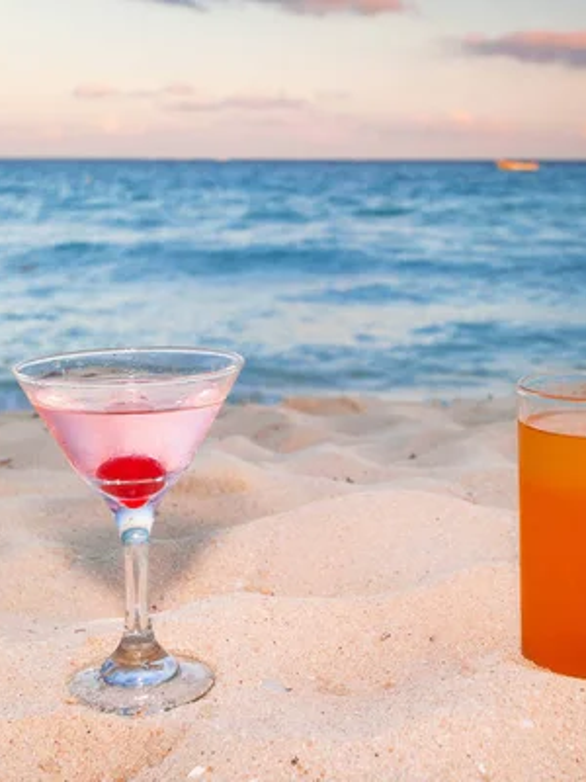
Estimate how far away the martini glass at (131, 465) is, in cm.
59.6
